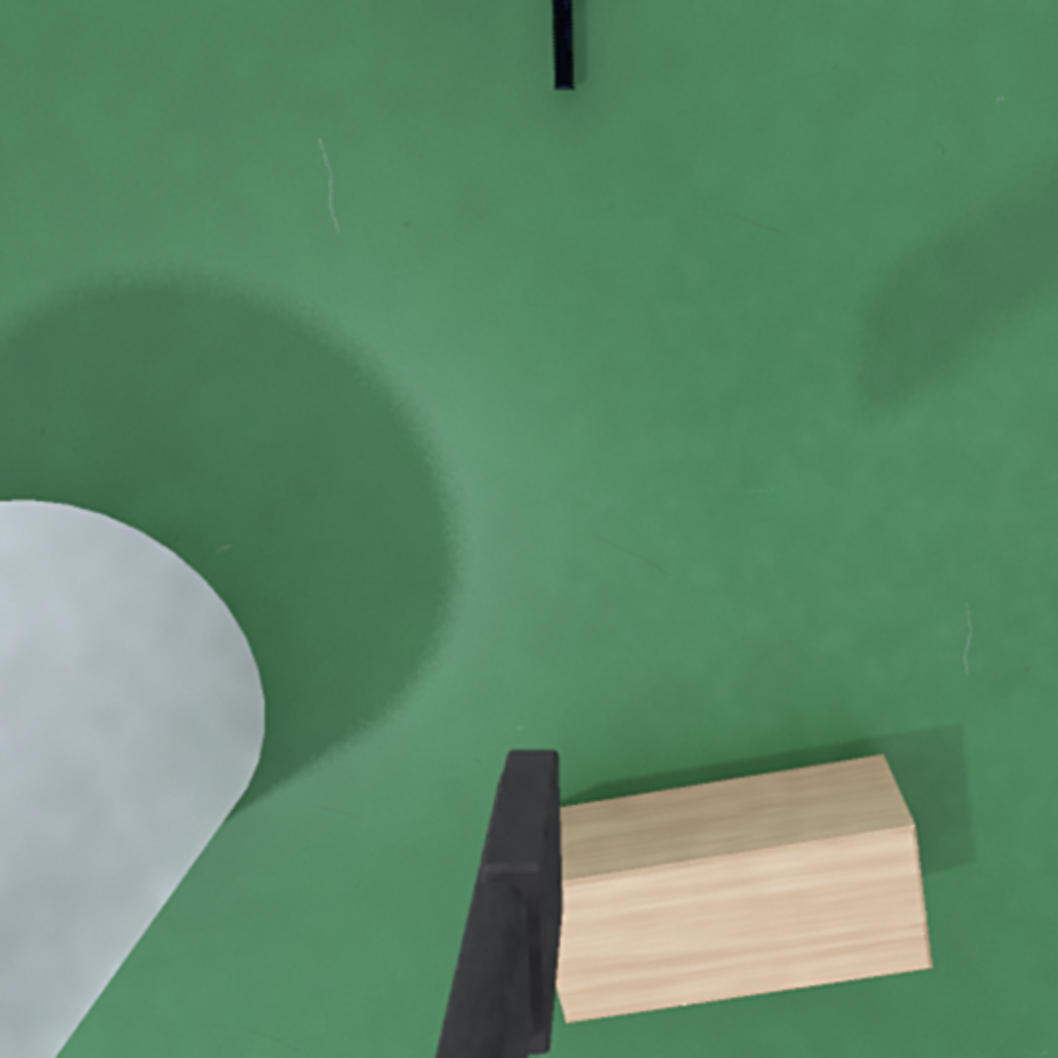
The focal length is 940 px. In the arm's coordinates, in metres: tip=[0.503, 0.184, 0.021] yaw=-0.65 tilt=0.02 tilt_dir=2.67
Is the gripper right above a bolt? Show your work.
Bolt: at (563, 44)
Spot straight below the gripper: (777, 548)
Gap right in the image ≈ -0.044 m
Gap up in the image ≈ 0.096 m
Image right, in the arm's axes = (cos(yaw), sin(yaw)) = (cos(-0.65), sin(-0.65)) = (0.796, -0.605)
Image up, in the arm's axes = (-sin(yaw), cos(yaw)) = (0.605, 0.796)
Move = gap right * image right + gap up * image up = -0.044 * (0.796, -0.605) + 0.096 * (0.605, 0.796) = (0.023, 0.103) m
Goal = tip + move = (0.503, 0.184) + (0.023, 0.103) = (0.526, 0.287) m
Distance to move = sqrt(0.023^2 + 0.103^2) = 0.106 m
Lined up (within 0.02 m)? 0.106 >= 0.02, so no
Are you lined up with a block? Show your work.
Block: at (739, 890)
Spot straight below the gripper: (777, 548)
Gap right in the image ≈ -0.008 m
Gap up in the image ≈ -0.065 m
Image right, in the arm's axes = (cos(yaw), sin(yaw)) = (cos(-0.65), sin(-0.65)) = (0.796, -0.605)
Image up, in the arm's axes = (-sin(yaw), cos(yaw)) = (0.605, 0.796)
Move = gap right * image right + gap up * image up = -0.008 * (0.796, -0.605) + (-0.065) * (0.605, 0.796) = (-0.046, -0.047) m
Goal = tip + move = (0.503, 0.184) + (-0.046, -0.047) = (0.457, 0.137) m
Distance to move = sqrt((-0.046)^2 + (-0.047)^2) = 0.066 m
Lined up (within 0.02 m)? 0.066 >= 0.02, so no
